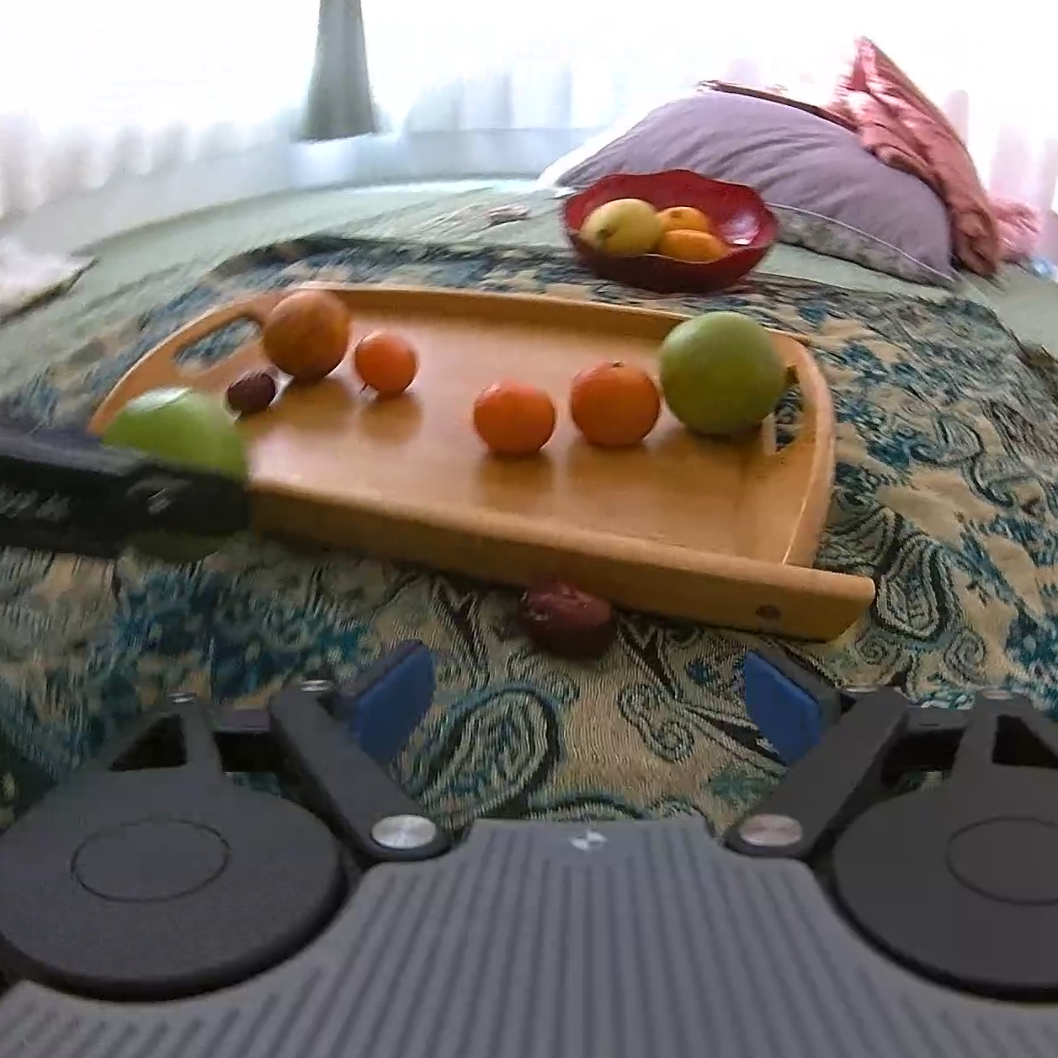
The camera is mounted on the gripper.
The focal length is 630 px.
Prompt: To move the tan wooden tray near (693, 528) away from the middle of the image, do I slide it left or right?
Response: right

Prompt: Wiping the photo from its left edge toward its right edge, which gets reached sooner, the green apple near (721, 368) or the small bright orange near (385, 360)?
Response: the small bright orange

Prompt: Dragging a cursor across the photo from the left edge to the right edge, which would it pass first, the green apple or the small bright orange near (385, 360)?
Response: the small bright orange

